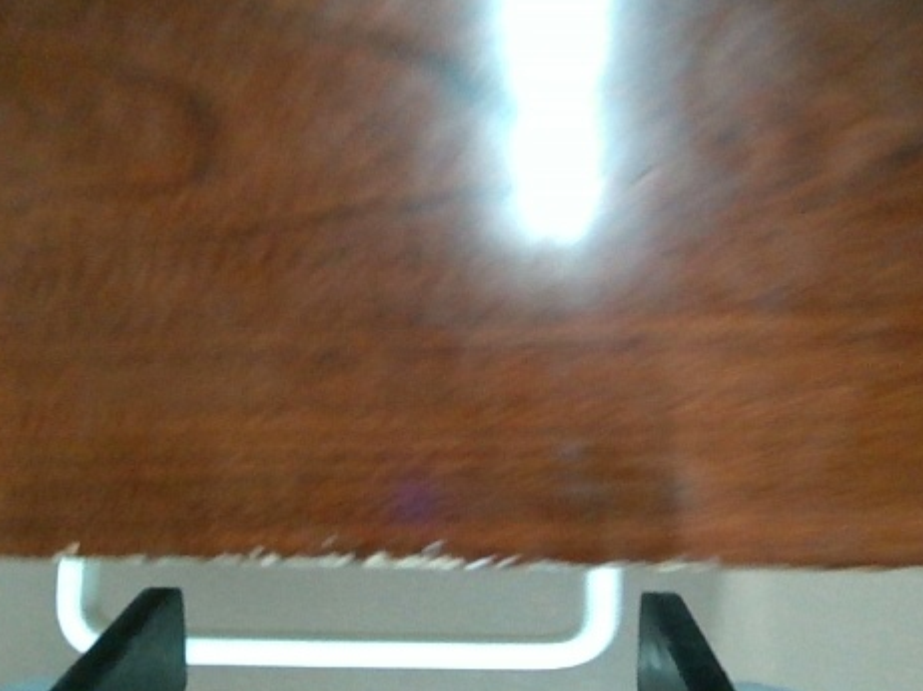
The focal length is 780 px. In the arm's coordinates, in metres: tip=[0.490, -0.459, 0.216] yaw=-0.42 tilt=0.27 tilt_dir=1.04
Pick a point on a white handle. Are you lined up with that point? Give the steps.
White handle: at (602, 586)
Spot straight below the gripper: (413, 621)
Offset right in the picture ≈ 0.055 m
Offset up in the picture ≈ -0.001 m
Picture right, in the arm's axes = (cos(yaw), sin(yaw)) = (cos(-0.42), sin(-0.42)) = (0.913, -0.408)
Picture up, in the arm's axes = (-sin(yaw), cos(yaw)) = (0.408, 0.913)
Move = offset right · picture right + offset up · picture up = 0.055 · (0.913, -0.408) + (-0.001) · (0.408, 0.913) = (0.050, -0.023) m
Goal = tip + move = (0.490, -0.459) + (0.050, -0.023) = (0.540, -0.482) m
Length of the move = √(0.050² + (-0.023)²) = 0.055 m
Lined up (within 0.02 m)? 0.055 ≥ 0.02, so no
